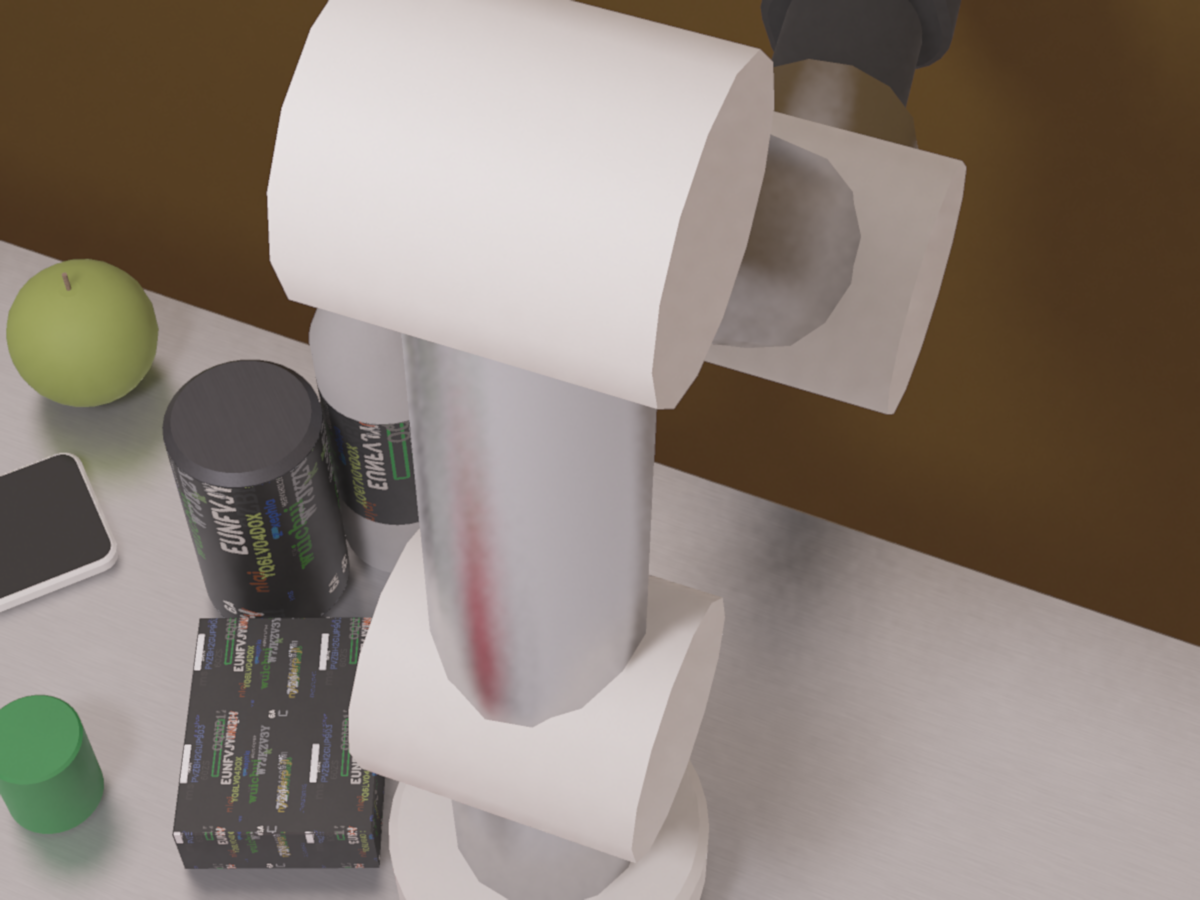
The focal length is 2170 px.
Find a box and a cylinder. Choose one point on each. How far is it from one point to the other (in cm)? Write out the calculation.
Box: pixel (275, 749), depth ~ 90.3 cm
Cylinder: pixel (47, 765), depth ~ 88.3 cm
Offset across the image ~ 9.0 cm
Depth offset = 90.3 - 88.3 = 2.0 cm
Distance = sqrt(offset across the image**2 + depth offset**2) = sqrt(9.0**2 + 2.0**2) = 9.2 cm
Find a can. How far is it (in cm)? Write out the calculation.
Position in the image: (258, 490)
Opposite edges: (182, 506), (334, 478)
Apparent span = sqrt((334 - 182)**2 + (506 - 478)**2) = 155 px
Real span ~ 6.4 cm
Depth = focal length * real span / apparent span = 2170 * 6.4 / 155 = 89.6 cm
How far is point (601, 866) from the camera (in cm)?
84.4
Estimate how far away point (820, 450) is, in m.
1.525
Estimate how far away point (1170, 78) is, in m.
1.146
